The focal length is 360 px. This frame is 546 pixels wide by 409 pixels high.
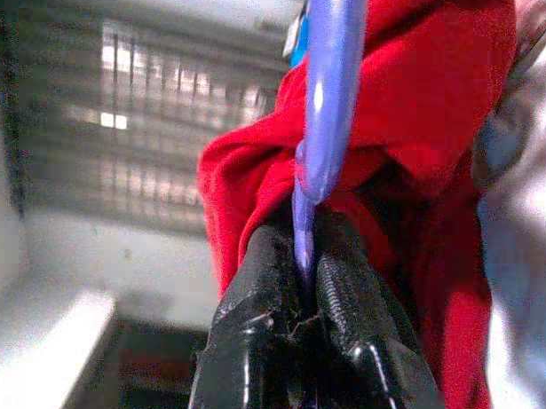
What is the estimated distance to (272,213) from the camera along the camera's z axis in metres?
0.084

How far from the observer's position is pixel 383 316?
0.060m

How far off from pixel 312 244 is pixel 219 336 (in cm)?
2.6

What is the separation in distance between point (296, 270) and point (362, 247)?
1.5 centimetres

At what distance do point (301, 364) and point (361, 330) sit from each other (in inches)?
0.49

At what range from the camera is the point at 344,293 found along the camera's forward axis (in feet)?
0.207

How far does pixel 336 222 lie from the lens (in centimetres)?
8.1

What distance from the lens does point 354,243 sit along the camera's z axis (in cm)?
7.4

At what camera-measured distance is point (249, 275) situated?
0.217ft

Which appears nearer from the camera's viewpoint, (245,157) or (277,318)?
(277,318)

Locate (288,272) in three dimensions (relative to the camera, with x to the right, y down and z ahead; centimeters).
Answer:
(0.3, 1.3, 6.9)

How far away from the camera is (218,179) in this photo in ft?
0.344

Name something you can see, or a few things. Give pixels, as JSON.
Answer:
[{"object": "purple hanger", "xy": [322, 110]}]

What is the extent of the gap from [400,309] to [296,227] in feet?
0.081

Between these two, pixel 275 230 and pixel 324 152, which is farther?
pixel 275 230

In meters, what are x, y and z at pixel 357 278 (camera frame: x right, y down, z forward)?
(0.015, 0.013, 0.065)

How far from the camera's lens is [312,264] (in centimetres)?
7.2

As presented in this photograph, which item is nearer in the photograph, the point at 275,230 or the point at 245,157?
the point at 275,230
